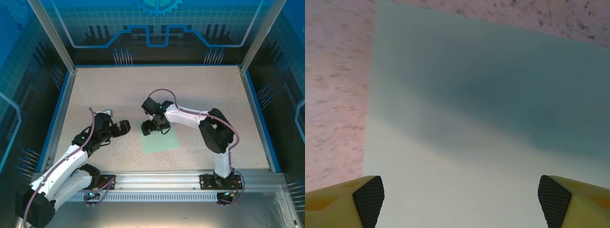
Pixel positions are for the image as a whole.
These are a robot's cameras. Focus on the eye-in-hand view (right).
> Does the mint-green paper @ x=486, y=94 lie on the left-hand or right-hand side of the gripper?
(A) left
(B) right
B
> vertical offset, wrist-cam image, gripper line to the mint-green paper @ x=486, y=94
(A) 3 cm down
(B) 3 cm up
B
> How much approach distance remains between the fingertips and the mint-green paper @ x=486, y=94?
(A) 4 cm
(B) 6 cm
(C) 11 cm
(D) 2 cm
A
